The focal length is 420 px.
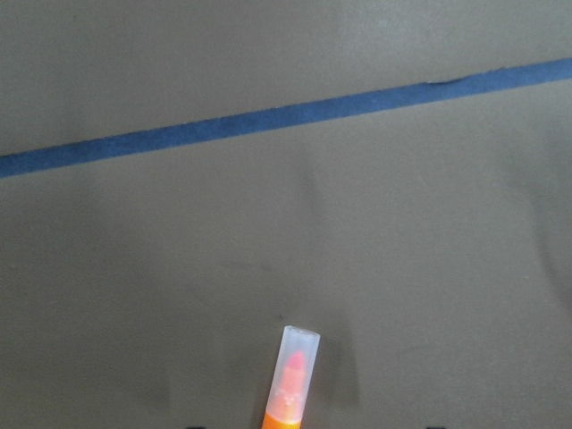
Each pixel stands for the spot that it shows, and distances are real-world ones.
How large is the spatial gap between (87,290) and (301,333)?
96 mm

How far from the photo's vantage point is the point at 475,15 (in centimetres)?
20.0

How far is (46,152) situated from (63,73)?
0.038m

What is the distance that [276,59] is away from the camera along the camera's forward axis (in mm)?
195

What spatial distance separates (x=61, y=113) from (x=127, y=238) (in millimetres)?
65

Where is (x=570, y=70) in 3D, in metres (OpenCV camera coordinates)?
(0.137, -0.071, 0.198)

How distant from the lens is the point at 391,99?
0.195m

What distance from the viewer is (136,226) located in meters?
0.186

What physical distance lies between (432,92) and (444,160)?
0.108 ft

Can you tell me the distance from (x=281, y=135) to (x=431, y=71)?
0.077 m

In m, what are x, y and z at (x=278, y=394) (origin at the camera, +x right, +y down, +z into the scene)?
(-0.003, 0.073, 0.172)

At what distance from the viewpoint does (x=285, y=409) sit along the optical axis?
169 millimetres

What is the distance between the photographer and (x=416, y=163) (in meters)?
0.192

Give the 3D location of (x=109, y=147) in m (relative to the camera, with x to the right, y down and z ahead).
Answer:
(-0.081, -0.032, 0.189)

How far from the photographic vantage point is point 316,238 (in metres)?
0.187

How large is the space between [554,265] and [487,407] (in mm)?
70

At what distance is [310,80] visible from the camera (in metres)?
0.195

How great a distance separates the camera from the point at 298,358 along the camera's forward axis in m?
0.174
